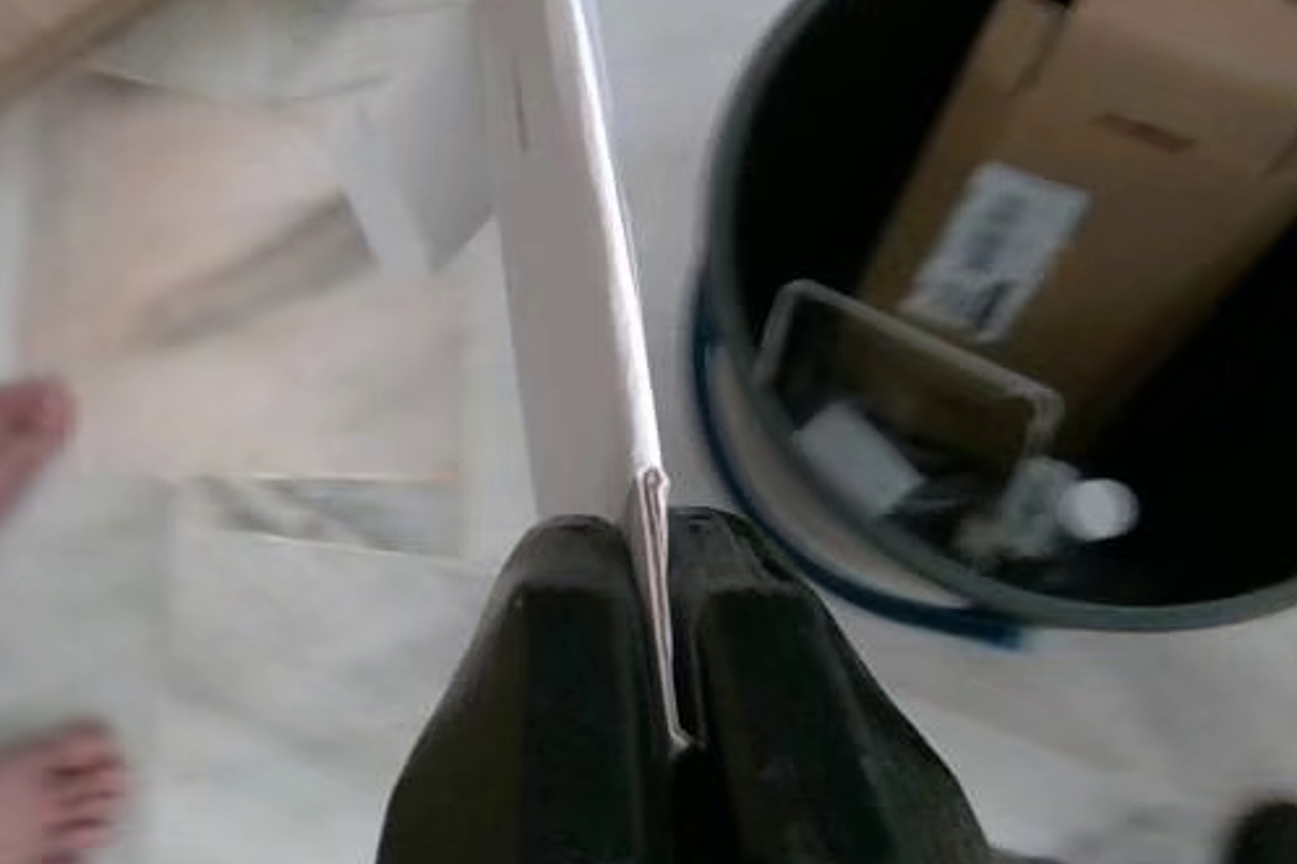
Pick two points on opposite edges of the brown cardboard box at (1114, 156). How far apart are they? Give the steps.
Real span ~ 16.3 cm
Edges: (975, 50), (1251, 260)
Span in pixels = sqrt((1251 - 975)**2 + (260 - 50)**2) = 347 px
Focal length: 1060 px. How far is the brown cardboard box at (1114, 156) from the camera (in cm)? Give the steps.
Distance = focal length * real span / span in pixels = 1060 * 16.3 / 347 = 49.8 cm
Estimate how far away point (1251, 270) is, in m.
0.49
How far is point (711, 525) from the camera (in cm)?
8.6
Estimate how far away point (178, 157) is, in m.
0.79
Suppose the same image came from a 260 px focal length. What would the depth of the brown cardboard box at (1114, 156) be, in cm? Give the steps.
Distance = focal length * real span / span in pixels = 260 * 16.3 / 347 = 12.2 cm
